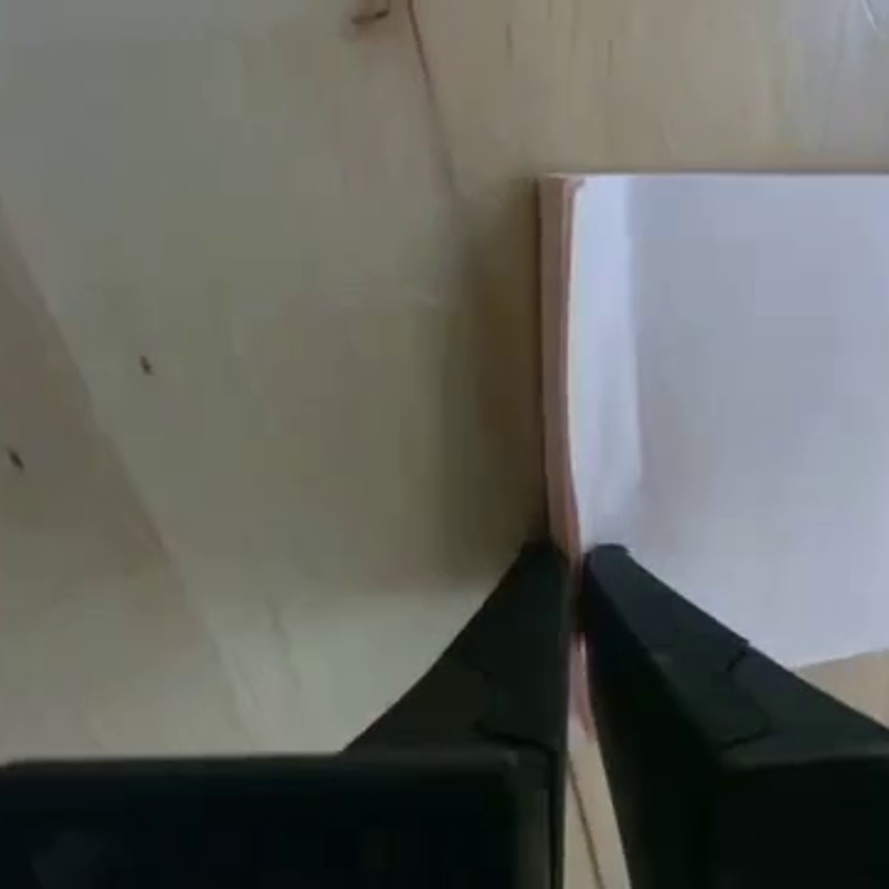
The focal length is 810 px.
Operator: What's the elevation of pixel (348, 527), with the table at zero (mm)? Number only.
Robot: 0
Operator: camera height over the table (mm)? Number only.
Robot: 90
